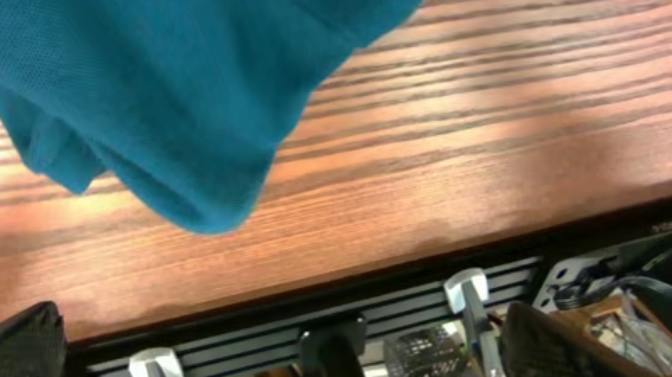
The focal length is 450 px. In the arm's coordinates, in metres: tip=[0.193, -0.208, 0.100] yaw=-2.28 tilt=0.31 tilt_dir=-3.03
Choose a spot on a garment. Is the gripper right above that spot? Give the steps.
Garment: at (148, 31)
Where the gripper would land: (224, 96)
Gap right in the image ≈ -0.024 m
Gap up in the image ≈ 0.027 m
Image right, in the arm's axes = (cos(yaw), sin(yaw)) = (cos(-2.28), sin(-2.28)) = (-0.651, -0.759)
Image up, in the arm's axes = (-sin(yaw), cos(yaw)) = (0.759, -0.651)
Move = gap right * image right + gap up * image up = -0.024 * (-0.651, -0.759) + 0.027 * (0.759, -0.651) = (0.036, 0.001) m
Goal = tip + move = (0.193, -0.208) + (0.036, 0.001) = (0.229, -0.207) m
Distance to move = sqrt(0.036^2 + 0.001^2) = 0.036 m
Lined up (within 0.02 m)? 0.036 >= 0.02, so no
